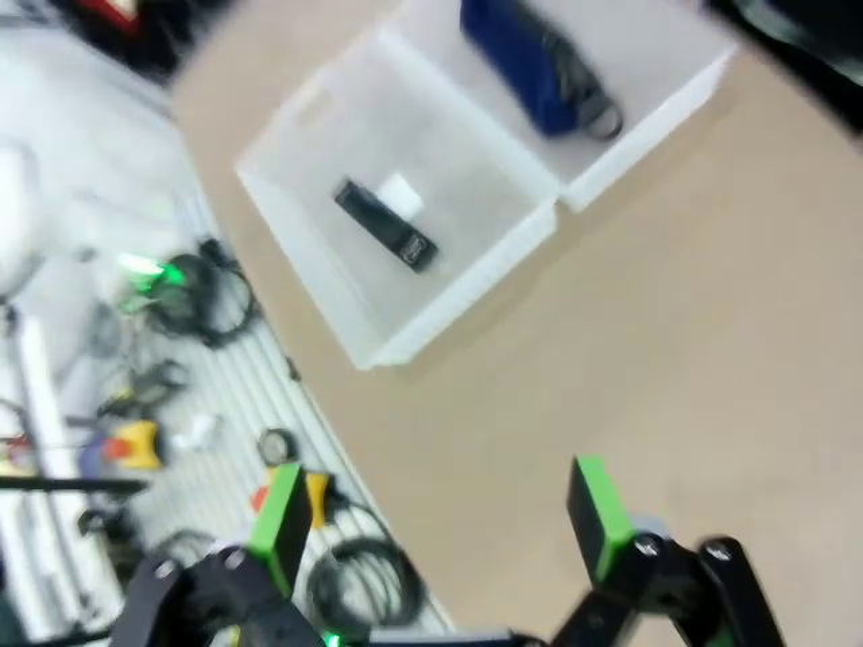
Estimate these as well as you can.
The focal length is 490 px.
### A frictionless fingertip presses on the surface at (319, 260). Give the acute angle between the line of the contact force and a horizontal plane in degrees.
7

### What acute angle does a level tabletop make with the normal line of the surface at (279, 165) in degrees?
4

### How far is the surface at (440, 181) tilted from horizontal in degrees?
1

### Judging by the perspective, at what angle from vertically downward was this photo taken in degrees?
25

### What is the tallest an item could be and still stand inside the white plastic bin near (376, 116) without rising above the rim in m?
0.073

